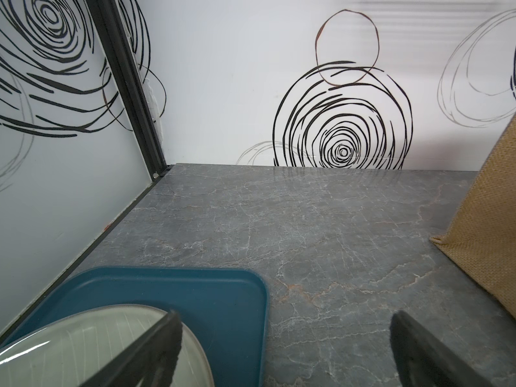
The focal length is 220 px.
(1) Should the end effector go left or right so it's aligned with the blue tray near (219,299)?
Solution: left
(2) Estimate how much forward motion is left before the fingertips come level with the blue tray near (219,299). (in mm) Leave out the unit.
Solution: 95
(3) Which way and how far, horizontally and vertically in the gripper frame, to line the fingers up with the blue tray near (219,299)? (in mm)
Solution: left by 71 / down by 106
